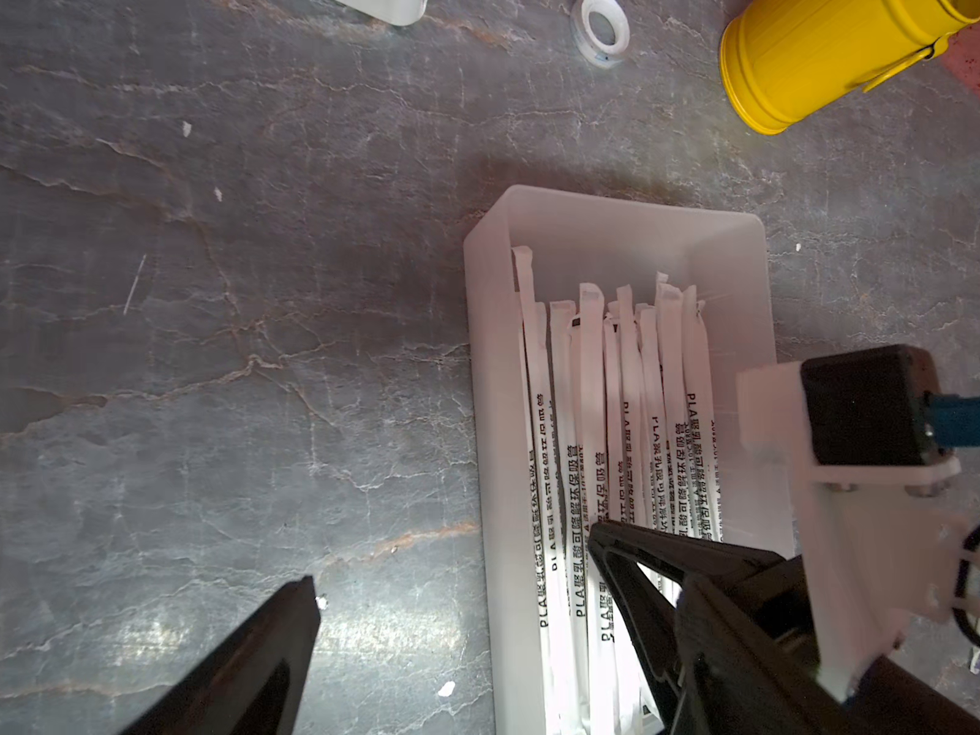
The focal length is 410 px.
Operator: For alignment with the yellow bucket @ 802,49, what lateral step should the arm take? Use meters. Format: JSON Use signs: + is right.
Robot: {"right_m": 0.212}
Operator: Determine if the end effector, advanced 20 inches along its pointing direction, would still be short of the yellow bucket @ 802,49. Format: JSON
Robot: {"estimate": false}
